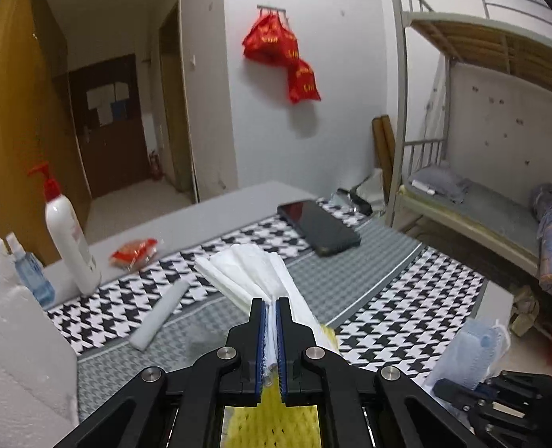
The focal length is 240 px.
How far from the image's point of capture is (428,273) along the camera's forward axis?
29.3 cm

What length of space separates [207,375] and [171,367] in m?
0.175

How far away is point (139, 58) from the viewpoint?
257.1 centimetres

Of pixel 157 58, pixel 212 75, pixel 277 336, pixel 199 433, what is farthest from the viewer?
pixel 157 58

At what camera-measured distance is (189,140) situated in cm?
192.7

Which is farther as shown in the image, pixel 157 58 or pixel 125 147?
pixel 125 147

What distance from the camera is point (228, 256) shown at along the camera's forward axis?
170 mm

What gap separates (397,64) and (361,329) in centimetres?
245.5

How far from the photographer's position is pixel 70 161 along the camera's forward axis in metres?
2.046

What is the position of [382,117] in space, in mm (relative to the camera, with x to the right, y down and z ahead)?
(999, -1012, 1991)

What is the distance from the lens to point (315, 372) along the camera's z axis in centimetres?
7.2

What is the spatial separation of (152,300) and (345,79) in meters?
1.922

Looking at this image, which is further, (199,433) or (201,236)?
(201,236)

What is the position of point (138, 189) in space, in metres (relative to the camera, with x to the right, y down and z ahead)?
(-1.940, -0.517, 3.069)

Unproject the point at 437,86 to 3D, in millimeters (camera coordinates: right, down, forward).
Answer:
(1398, -1222, 1522)

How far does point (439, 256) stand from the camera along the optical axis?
324mm

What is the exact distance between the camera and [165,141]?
8.914 feet

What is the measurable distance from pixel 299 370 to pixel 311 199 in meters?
0.466

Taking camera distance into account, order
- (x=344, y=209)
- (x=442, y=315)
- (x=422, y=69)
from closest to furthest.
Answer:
(x=442, y=315) → (x=344, y=209) → (x=422, y=69)

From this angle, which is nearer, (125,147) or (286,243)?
(286,243)

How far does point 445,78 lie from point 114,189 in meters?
4.336

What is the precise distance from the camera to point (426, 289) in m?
0.267

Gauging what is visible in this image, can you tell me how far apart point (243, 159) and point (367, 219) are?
1.078 meters
